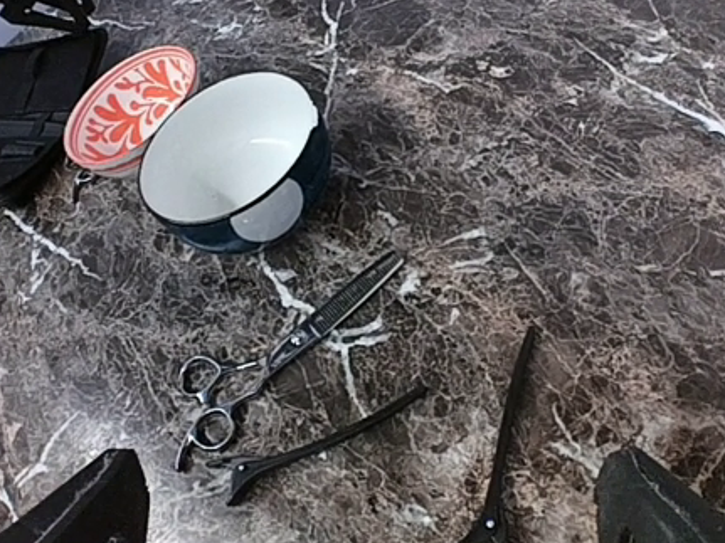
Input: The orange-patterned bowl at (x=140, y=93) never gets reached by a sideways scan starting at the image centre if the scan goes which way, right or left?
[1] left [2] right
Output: [2]
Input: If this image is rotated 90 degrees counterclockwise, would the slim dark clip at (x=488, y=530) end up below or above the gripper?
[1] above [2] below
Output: [1]
